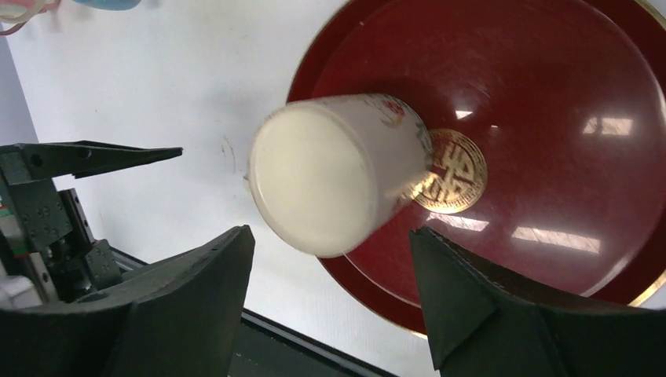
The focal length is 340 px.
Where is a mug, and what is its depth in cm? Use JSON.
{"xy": [341, 153], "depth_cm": 19.6}
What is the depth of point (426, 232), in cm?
12.7
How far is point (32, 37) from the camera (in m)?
0.596
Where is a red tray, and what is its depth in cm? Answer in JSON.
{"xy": [528, 78], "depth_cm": 22.8}
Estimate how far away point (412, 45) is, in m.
0.262
